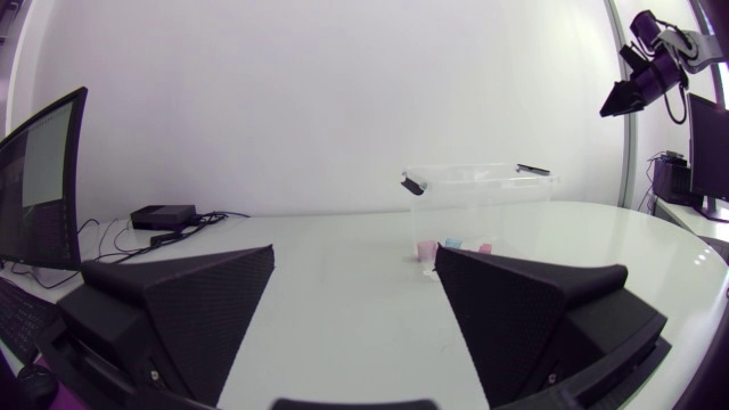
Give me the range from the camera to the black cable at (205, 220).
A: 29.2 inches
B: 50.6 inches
A
